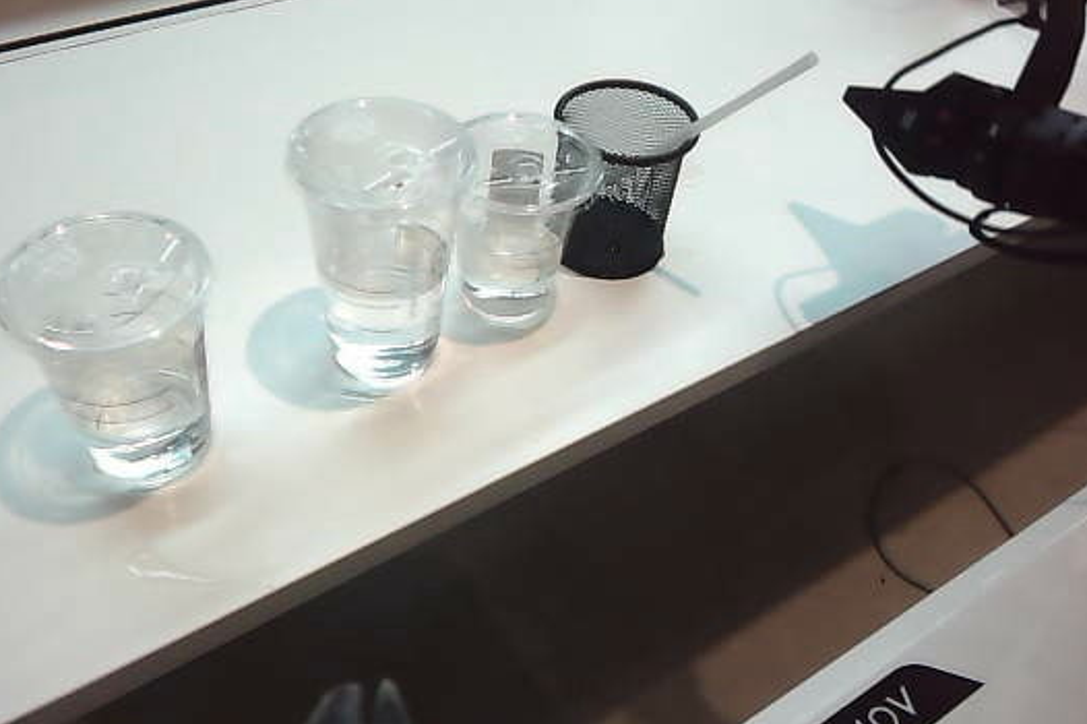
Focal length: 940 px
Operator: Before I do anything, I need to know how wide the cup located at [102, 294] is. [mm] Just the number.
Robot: 79
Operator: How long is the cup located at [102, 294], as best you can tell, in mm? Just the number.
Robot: 136
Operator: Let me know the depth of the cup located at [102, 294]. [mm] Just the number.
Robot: 429
